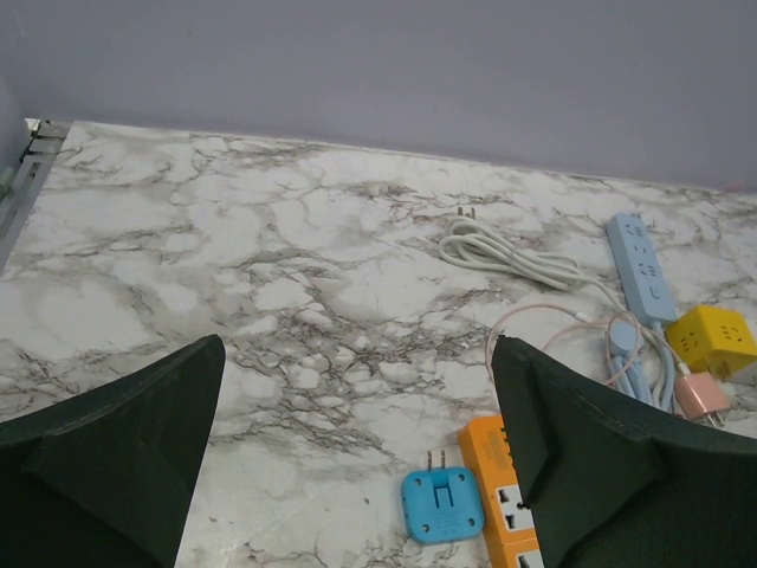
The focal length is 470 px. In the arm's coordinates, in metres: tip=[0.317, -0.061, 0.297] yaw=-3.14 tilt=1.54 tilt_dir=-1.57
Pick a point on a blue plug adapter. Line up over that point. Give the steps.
Blue plug adapter: pixel (442, 509)
Going straight down, the gripper lands at: (304, 527)
Offset right in the image ≈ 0.112 m
Offset up in the image ≈ 0.016 m
Image right, in the arm's axes = (cos(yaw), sin(yaw)) = (cos(-3.14), sin(-3.14)) = (-1.000, -0.002)
Image up, in the arm's axes = (-sin(yaw), cos(yaw)) = (0.002, -1.000)
Move = offset right × image right + offset up × image up = 0.112 × (-1.000, -0.002) + 0.016 × (0.002, -1.000) = (-0.112, -0.016) m
Goal = tip + move = (0.317, -0.061) + (-0.112, -0.016) = (0.205, -0.077) m
Length of the move = √((-0.112)² + (-0.016)²) = 0.113 m
Lined up already (within 0.02 m)? 0.113 ≥ 0.02, so no
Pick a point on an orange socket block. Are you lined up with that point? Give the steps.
Orange socket block: pixel (509, 531)
Going straight down, the gripper lands at: (304, 527)
Offset right in the image ≈ 0.161 m
Offset up in the image ≈ -0.002 m
Image right, in the arm's axes = (cos(yaw), sin(yaw)) = (cos(-3.14), sin(-3.14)) = (-1.000, -0.002)
Image up, in the arm's axes = (-sin(yaw), cos(yaw)) = (0.002, -1.000)
Move = offset right × image right + offset up × image up = 0.161 × (-1.000, -0.002) + (-0.002) × (0.002, -1.000) = (-0.161, 0.002) m
Goal = tip + move = (0.317, -0.061) + (-0.161, 0.002) = (0.156, -0.059) m
Length of the move = √((-0.161)² + 0.002²) = 0.161 m
Lined up (within 0.02 m)? 0.161 ≥ 0.02, so no
